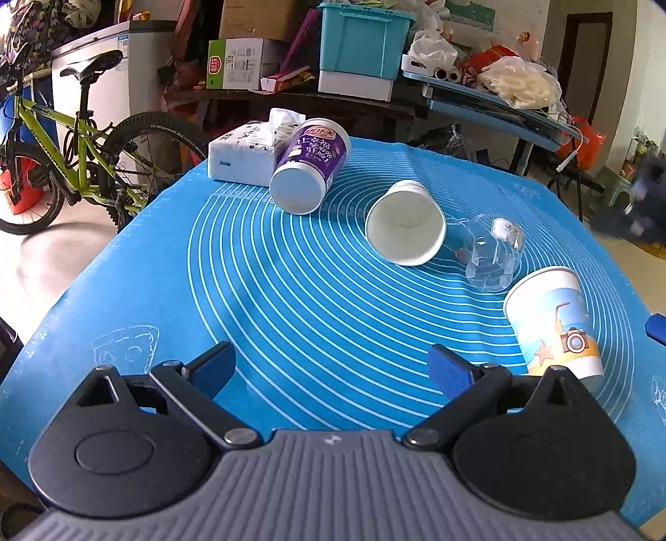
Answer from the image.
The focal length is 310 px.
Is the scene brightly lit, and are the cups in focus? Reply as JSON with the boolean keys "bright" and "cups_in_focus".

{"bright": true, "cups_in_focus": true}

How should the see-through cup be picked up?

Gently, without squeezing it hard

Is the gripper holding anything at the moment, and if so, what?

Nothing, it's empty

I need to know which is nearer the camera, the tissue pack seen at (245,152) or the blue mat seen at (291,291). Answer in a sentence.

I'd say the blue mat.

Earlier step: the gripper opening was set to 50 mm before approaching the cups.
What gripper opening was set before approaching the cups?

50 mm

